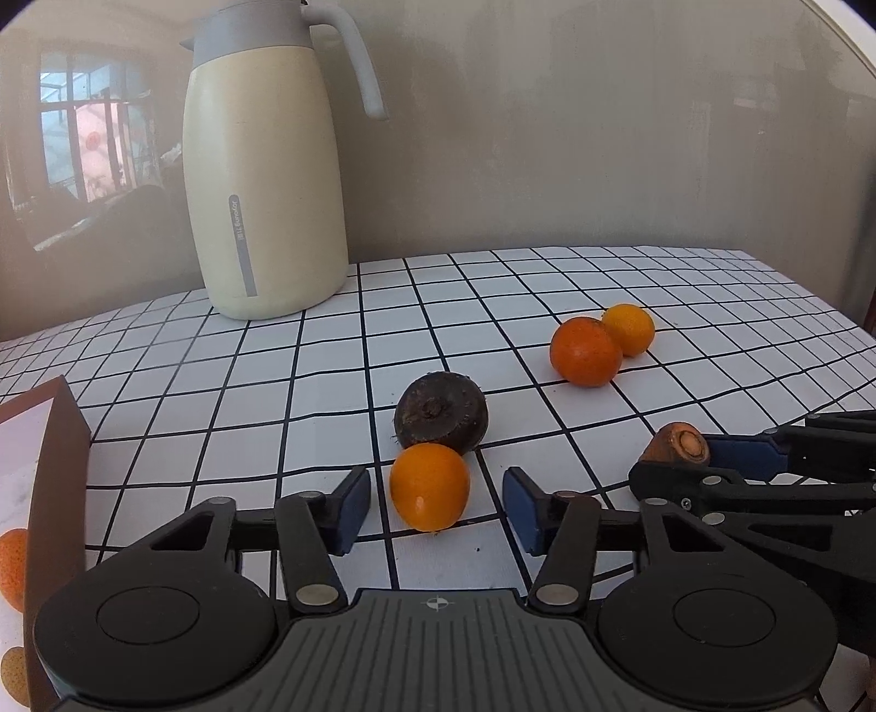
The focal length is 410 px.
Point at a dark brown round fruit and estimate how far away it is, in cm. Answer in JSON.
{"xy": [441, 419], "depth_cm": 17.3}
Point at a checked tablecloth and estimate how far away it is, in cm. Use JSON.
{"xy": [273, 383], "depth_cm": 24.1}
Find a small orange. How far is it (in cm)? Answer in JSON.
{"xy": [430, 487], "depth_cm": 14.2}
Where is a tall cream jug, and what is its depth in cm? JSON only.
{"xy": [263, 181], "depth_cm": 24.9}
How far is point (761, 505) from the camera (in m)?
0.087
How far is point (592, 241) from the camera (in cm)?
46.7
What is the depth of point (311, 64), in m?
0.233
